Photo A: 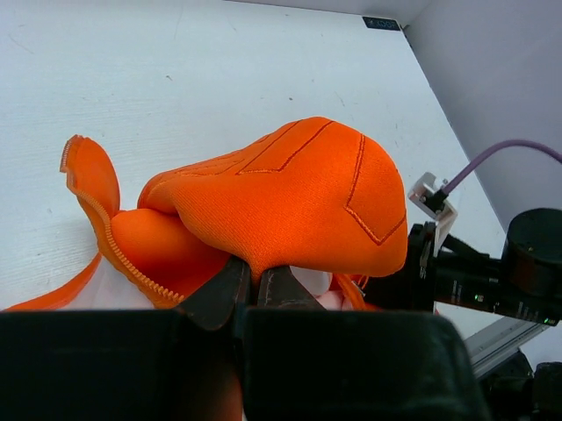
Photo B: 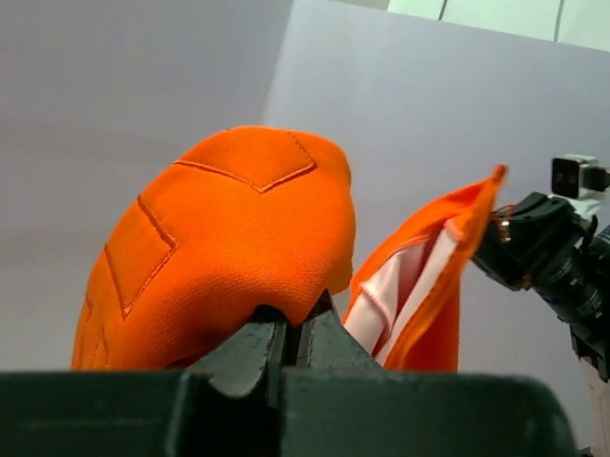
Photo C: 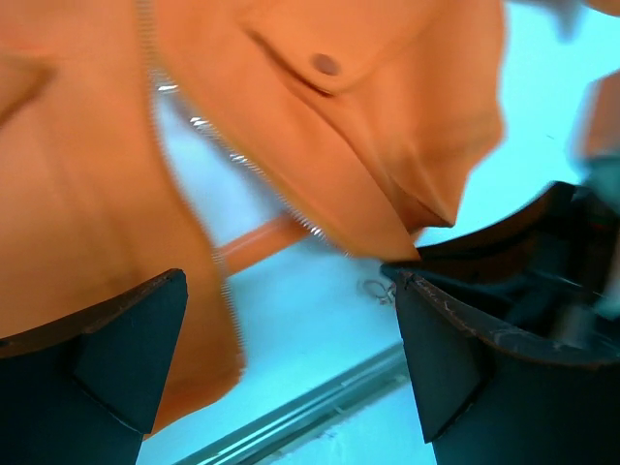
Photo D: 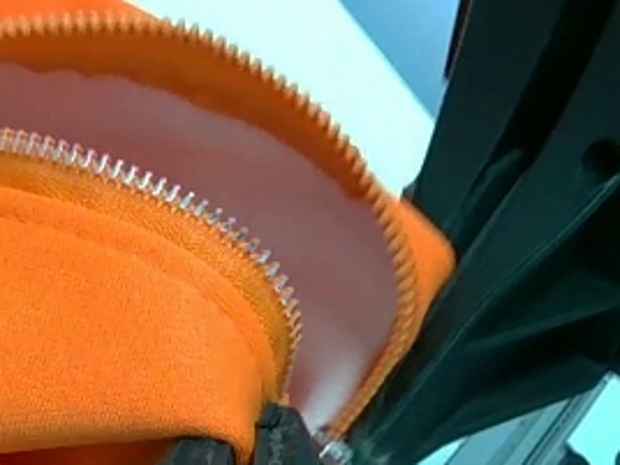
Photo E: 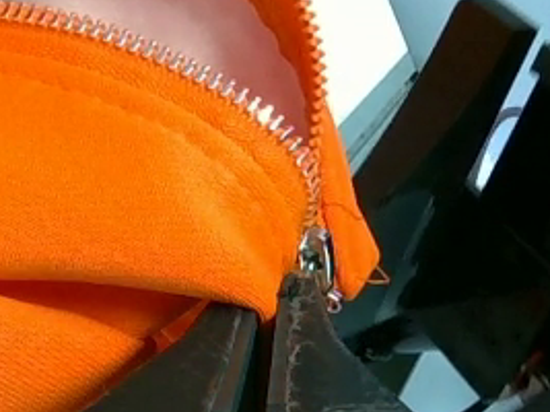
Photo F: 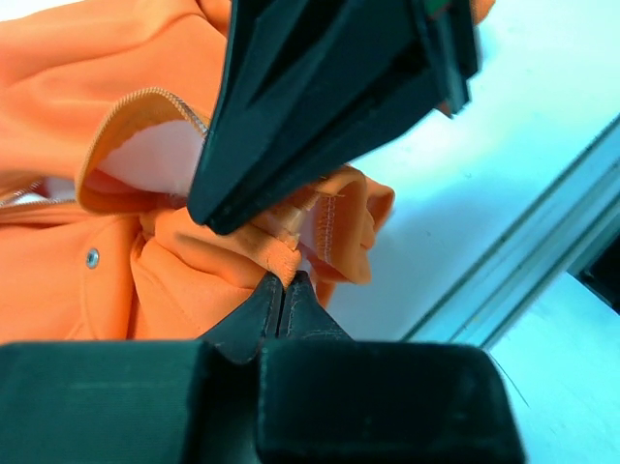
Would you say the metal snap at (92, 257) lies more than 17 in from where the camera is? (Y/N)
N.

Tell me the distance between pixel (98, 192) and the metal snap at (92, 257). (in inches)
Approx. 3.8 in.

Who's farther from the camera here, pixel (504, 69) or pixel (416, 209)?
Pixel (504, 69).

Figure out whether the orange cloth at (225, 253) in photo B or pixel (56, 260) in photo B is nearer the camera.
The orange cloth at (225, 253) in photo B.

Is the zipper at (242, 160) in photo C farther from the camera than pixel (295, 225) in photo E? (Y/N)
Y.

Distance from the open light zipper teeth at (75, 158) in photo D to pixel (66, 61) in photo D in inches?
Approx. 0.6 in.

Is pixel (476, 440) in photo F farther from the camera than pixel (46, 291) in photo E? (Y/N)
N.

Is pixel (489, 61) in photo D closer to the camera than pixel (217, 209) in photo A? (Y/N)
N.

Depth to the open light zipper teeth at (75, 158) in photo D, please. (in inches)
Approx. 5.4 in.

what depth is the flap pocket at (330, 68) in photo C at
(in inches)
Approx. 9.3 in.

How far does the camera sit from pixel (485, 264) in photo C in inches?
Approx. 7.1 in.

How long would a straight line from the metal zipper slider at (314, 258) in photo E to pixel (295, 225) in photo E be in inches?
Approx. 0.4 in.

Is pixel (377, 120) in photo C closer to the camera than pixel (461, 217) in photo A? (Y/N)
Y.

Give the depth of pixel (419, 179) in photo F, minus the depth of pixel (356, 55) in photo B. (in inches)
-27.4 in.

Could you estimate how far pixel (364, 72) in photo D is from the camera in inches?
Approx. 27.8 in.

